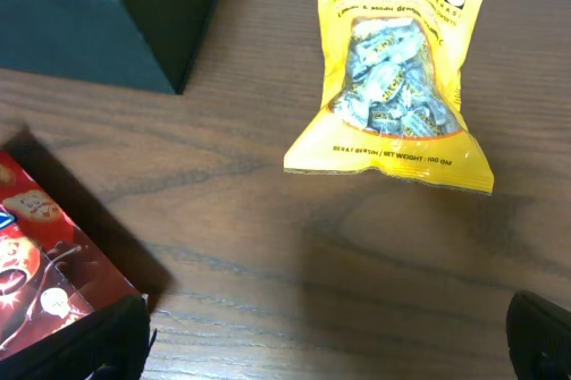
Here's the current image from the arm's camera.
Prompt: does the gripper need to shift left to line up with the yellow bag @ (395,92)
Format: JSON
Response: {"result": false}

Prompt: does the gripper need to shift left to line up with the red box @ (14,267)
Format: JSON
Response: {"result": true}

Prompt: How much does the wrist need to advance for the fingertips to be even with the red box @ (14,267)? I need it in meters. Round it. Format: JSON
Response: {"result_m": 0.05}

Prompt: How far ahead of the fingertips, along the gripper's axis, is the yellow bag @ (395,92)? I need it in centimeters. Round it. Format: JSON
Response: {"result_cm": 13}

